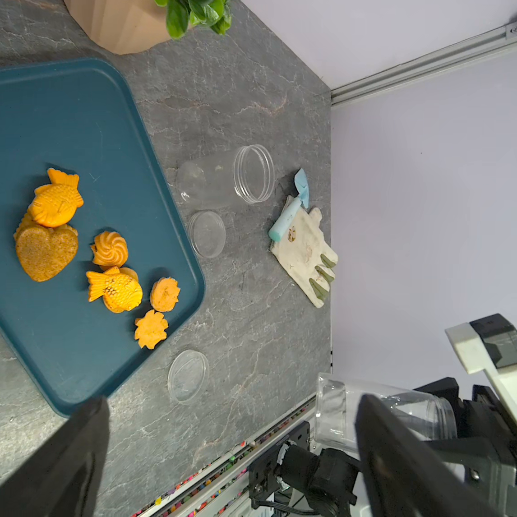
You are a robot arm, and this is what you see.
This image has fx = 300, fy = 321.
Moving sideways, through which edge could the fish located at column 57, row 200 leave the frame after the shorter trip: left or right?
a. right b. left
b.
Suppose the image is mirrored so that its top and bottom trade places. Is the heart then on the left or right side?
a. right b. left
b.
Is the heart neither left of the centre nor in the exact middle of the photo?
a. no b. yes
a.
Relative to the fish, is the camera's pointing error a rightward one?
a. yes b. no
a.
